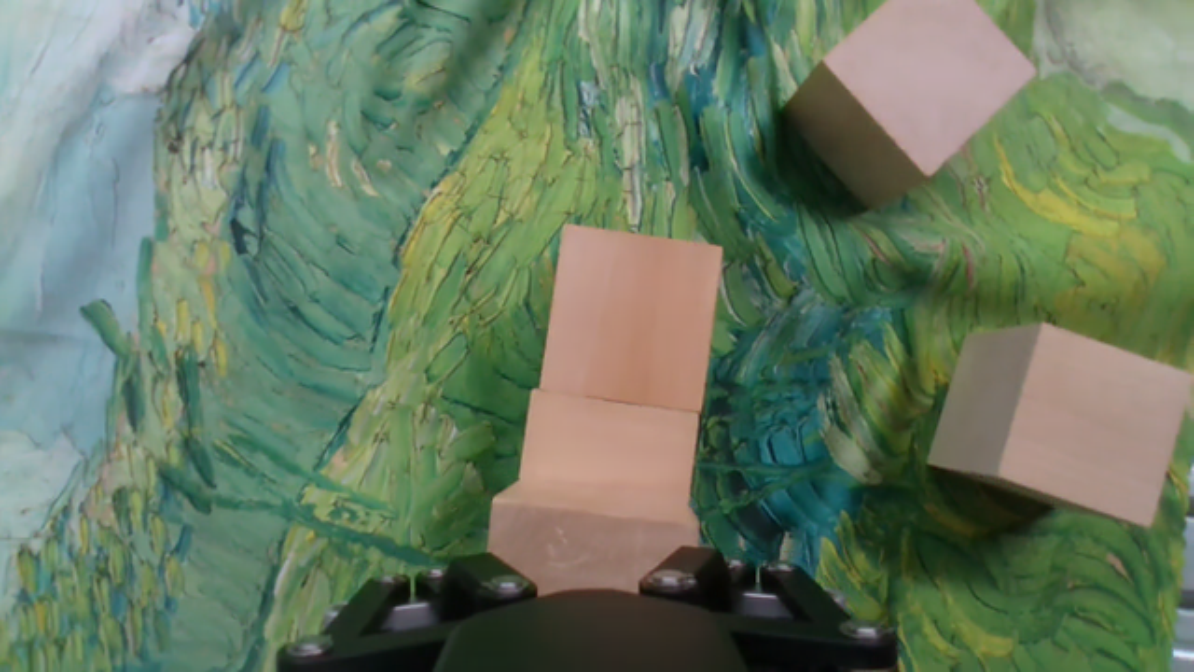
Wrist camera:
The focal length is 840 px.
If I tell a helper to swap the top block at column 637, row 280 with the plain light-tan wooden cube at column 1064, row 413, in which direction would they carry the plain light-tan wooden cube at column 1064, row 413 across the image, right or left?
Answer: left
Which way in the image should the top block at column 637, row 280 be dragged so it ends up nearer the plain light-tan wooden cube at column 1064, row 413, left or right?
Answer: right
If the image is revealed gradually from the bottom up, which of the top block at column 637, row 280 or the plain light-tan wooden cube at column 1064, row 413 appears first?
Answer: the plain light-tan wooden cube
